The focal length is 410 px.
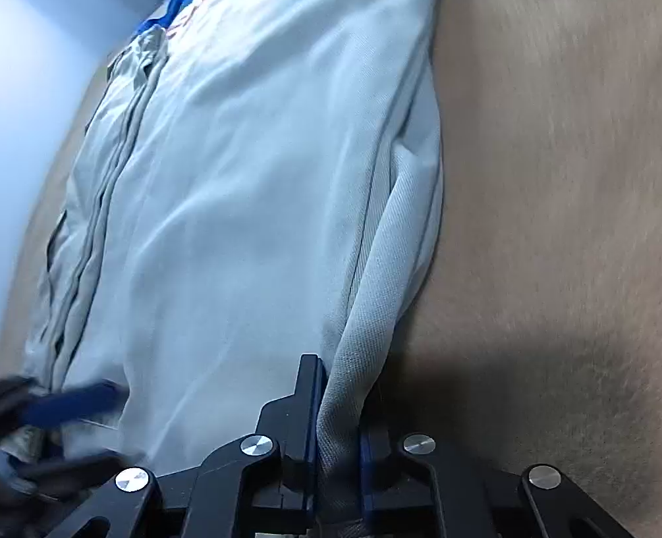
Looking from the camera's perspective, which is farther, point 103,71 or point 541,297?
point 103,71

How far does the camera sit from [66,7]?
21.26 inches

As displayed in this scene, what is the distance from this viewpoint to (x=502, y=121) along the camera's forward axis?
127 mm

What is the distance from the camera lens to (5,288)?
464 millimetres

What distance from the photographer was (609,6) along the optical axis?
4.40 inches

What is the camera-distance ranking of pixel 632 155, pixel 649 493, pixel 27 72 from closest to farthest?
pixel 649 493 < pixel 632 155 < pixel 27 72

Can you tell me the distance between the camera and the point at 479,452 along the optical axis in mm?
99

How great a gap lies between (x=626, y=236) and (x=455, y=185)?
6.0 centimetres

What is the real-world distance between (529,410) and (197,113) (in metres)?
0.254

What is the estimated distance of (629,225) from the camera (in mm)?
91

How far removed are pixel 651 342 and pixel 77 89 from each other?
818mm

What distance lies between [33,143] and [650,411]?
75.9 centimetres

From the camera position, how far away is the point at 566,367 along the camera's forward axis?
9.2 cm

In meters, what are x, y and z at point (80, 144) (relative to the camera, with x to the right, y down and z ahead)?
(-0.347, -0.170, 0.461)

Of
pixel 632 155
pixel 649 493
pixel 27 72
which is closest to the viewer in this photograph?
pixel 649 493

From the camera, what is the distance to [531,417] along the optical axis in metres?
0.093

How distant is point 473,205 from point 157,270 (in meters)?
0.164

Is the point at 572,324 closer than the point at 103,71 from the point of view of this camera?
Yes

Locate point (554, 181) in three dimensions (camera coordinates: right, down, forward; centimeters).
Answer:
(6.9, -2.7, 10.9)

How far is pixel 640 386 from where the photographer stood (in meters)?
0.078

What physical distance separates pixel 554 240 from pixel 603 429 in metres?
0.055

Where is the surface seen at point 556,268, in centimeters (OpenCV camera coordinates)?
(6.4, 0.0, 10.1)

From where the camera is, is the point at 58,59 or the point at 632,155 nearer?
the point at 632,155
